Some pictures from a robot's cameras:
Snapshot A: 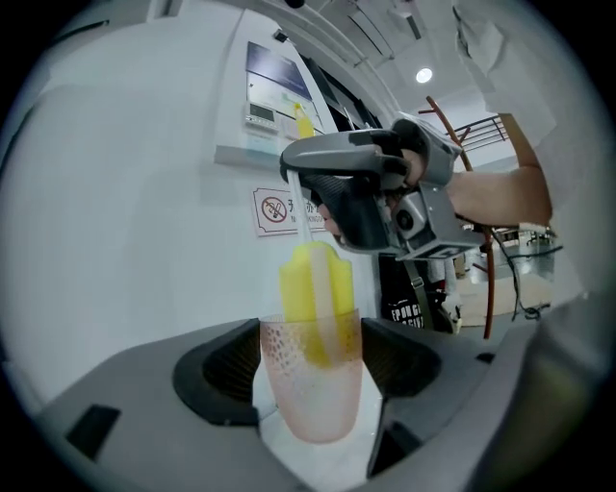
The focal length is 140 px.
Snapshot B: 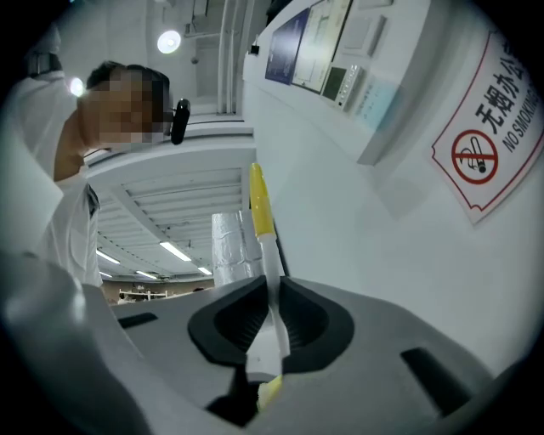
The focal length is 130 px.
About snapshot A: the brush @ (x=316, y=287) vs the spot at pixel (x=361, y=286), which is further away the spot at pixel (x=361, y=286)
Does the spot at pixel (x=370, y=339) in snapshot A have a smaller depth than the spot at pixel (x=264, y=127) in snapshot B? yes
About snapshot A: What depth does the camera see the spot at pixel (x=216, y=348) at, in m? 0.043 m
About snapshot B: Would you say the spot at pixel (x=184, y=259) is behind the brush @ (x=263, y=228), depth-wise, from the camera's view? yes
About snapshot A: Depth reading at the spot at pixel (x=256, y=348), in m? 0.075 m
